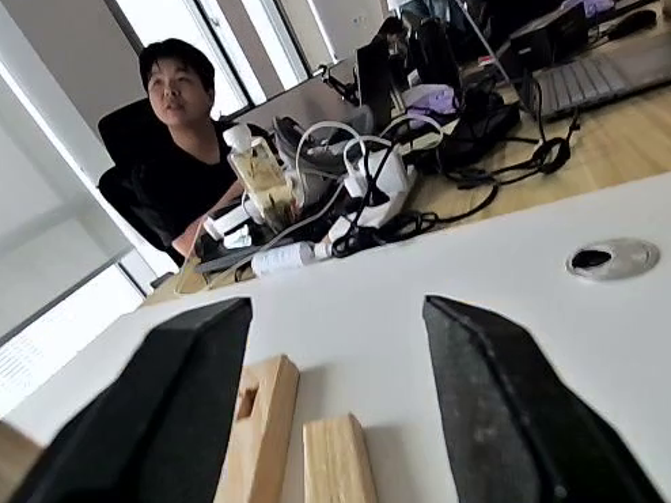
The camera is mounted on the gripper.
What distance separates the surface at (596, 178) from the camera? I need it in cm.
44.6 cm
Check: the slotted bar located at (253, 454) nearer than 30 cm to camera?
yes
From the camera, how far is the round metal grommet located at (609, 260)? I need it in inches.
12.3 in
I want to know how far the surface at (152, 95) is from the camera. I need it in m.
1.156 m
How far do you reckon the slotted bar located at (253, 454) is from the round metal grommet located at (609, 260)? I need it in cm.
29.2 cm
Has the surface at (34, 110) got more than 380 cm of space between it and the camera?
no
